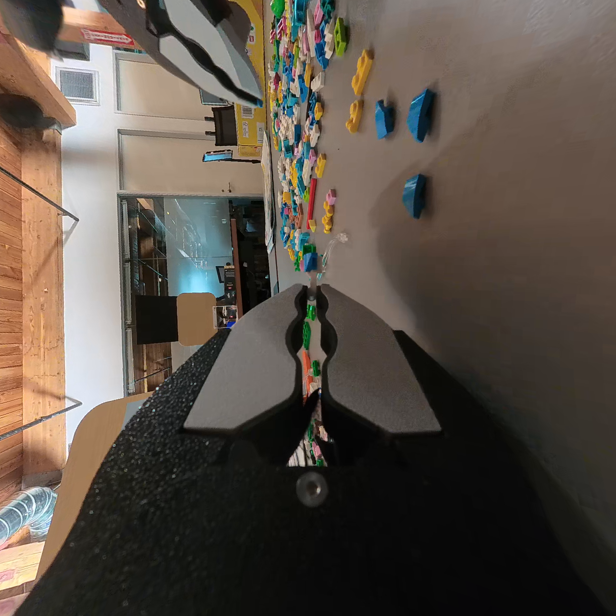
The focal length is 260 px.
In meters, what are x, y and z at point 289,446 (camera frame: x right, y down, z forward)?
(-0.010, 0.073, 0.139)

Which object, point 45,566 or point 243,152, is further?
point 243,152

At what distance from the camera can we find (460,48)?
7.9 cm

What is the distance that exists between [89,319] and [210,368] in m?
4.442

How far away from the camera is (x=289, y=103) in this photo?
0.933 ft

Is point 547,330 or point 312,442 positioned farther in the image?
point 312,442

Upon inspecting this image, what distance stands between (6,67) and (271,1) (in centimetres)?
457.6

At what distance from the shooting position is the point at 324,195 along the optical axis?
0.214 metres

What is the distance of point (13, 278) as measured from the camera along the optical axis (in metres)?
3.144

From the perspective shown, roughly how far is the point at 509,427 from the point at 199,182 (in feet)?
15.489

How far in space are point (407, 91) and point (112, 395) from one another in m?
4.395

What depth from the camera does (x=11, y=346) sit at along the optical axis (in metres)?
3.053

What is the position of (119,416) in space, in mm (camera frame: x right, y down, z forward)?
(-333, 192, 468)

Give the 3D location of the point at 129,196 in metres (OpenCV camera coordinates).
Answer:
(-2.564, -1.605, 3.779)

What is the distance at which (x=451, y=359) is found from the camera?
0.092 m

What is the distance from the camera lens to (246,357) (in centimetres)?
8.3

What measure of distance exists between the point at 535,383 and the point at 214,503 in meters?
0.077

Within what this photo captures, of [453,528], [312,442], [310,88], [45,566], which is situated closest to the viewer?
[453,528]

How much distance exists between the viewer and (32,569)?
2055mm

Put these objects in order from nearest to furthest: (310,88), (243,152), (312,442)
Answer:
(310,88), (312,442), (243,152)

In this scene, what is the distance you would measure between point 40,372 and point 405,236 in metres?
4.604

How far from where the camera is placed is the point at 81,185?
3.612 m

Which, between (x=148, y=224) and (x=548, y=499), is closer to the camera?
(x=548, y=499)
